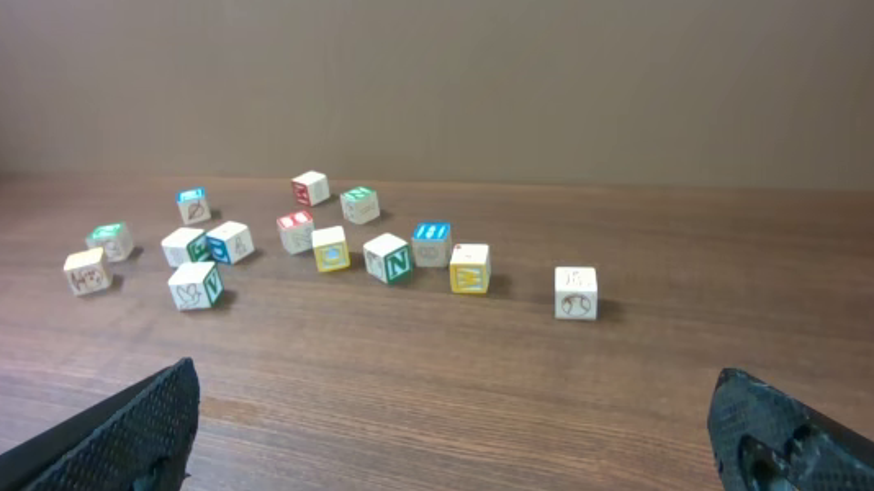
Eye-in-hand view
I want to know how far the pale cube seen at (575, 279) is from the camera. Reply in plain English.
39.8cm from the camera.
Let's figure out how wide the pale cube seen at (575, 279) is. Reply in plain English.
Around 3.0cm, I'd say.
